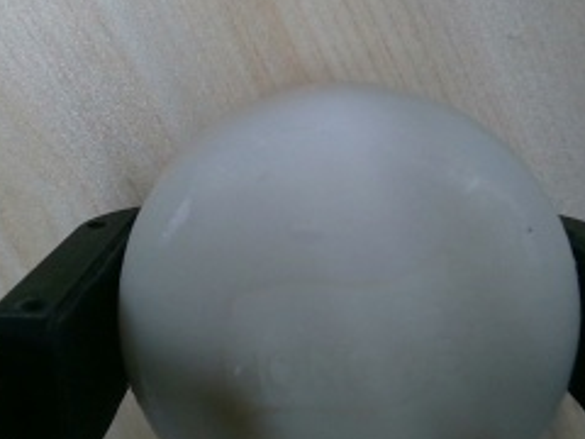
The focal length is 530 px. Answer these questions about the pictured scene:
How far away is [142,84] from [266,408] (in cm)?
6.3

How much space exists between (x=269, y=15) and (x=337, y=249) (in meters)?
0.052

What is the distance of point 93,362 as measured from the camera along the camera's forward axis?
0.073 m

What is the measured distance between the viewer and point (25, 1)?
0.095m

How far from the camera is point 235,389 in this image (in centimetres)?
6.9

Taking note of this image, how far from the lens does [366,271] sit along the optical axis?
2.55 inches

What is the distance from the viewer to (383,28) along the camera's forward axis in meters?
0.096

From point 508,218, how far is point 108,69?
7.4 centimetres

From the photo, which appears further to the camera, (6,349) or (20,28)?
(20,28)

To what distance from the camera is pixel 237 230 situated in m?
0.066

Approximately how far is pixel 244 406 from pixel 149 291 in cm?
1.9

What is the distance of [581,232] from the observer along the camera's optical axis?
0.323ft

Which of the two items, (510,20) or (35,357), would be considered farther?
(510,20)

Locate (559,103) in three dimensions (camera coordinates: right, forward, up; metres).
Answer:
(0.049, 0.098, 0.022)

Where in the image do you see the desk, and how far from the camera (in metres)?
(13, 54), 0.097 metres

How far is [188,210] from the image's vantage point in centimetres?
6.8

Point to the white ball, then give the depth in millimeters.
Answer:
(347, 298), 65 millimeters

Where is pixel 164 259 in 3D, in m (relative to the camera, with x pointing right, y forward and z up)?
(-0.017, 0.069, -0.005)
